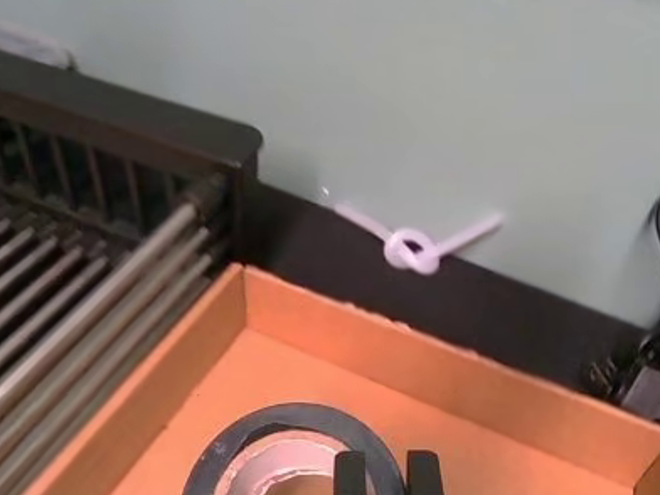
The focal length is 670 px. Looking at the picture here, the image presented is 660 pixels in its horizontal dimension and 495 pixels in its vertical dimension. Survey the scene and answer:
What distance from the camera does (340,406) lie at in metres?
0.296

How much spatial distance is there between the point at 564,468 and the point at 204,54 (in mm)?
292

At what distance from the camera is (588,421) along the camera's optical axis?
0.850 ft

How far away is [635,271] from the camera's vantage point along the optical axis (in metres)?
0.319

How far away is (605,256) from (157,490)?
9.18 inches

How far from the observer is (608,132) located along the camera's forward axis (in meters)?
0.286

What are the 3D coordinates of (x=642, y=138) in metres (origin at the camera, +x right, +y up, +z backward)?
(0.134, 0.047, -0.280)

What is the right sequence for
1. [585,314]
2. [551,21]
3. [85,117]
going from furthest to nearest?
1. [585,314]
2. [85,117]
3. [551,21]

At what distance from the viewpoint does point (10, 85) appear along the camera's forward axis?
32.8cm

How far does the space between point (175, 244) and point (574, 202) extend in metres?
0.187

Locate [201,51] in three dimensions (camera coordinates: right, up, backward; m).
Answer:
(-0.074, 0.113, -0.389)

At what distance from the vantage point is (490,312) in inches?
13.49

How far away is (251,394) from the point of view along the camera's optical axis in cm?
29.9

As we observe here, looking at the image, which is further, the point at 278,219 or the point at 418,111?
the point at 278,219

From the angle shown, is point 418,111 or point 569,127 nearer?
point 569,127

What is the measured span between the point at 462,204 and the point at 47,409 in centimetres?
22.3

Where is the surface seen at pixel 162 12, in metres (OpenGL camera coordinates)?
(-0.096, 0.135, -0.388)

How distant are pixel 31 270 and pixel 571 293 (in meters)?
0.281

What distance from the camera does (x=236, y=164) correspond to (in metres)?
0.282

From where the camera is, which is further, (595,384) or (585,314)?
(585,314)

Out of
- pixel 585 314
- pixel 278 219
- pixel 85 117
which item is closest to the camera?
pixel 85 117

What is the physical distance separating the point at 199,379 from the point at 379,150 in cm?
15.4

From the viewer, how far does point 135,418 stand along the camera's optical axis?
0.260 metres
